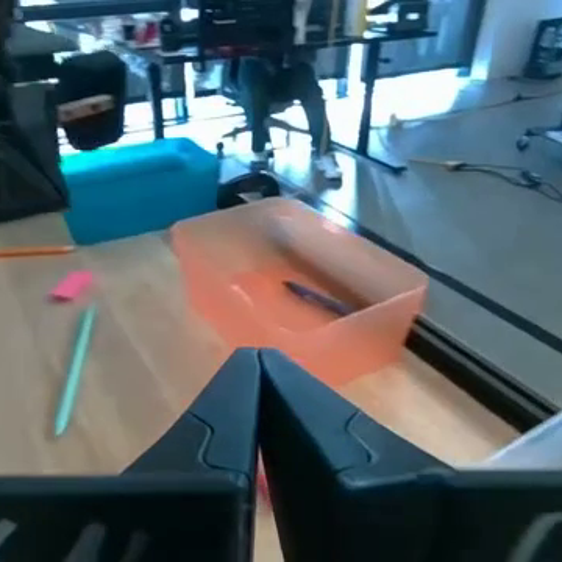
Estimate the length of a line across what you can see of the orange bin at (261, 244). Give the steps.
Physical size: about 20.8 cm
Opposite edges: (170, 231), (405, 337)
Size in pixels = sqrt((405 - 170)^2 + (337 - 231)^2) = 258 px
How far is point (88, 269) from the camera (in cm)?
51.6
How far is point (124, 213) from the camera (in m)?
0.559
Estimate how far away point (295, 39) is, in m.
2.424
